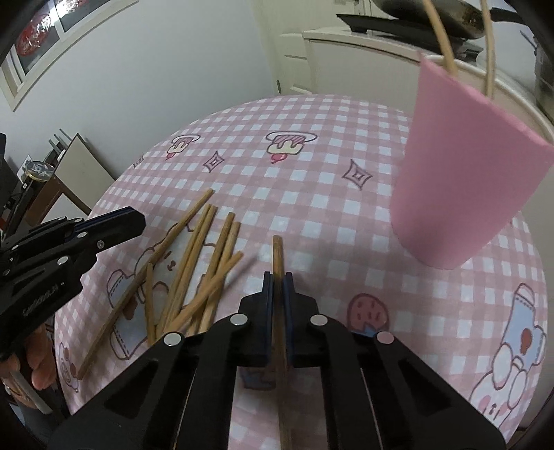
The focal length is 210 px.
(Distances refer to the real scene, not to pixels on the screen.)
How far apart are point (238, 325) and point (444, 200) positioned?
10.4 centimetres

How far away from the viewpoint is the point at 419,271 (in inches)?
4.43

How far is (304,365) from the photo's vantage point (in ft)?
0.217

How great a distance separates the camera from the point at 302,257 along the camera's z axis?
13.7cm

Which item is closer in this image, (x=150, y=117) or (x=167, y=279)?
(x=167, y=279)

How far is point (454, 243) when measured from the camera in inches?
3.37

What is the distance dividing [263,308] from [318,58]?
517 mm

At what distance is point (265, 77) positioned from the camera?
1.339 metres

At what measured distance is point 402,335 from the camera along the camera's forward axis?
0.095 metres

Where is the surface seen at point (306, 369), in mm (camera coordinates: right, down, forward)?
(17, 80, 99)

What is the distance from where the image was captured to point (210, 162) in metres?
0.213

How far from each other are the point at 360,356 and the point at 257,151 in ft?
0.634

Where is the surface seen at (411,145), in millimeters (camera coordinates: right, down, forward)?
(71, -42, 90)

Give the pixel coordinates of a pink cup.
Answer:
(464, 187)

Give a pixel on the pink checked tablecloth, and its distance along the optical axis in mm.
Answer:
(311, 172), 173 mm

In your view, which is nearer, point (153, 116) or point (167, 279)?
point (167, 279)

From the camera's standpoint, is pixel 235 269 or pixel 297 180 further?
pixel 297 180

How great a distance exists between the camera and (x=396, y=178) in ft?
0.502

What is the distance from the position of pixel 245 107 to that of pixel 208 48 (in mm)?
1265
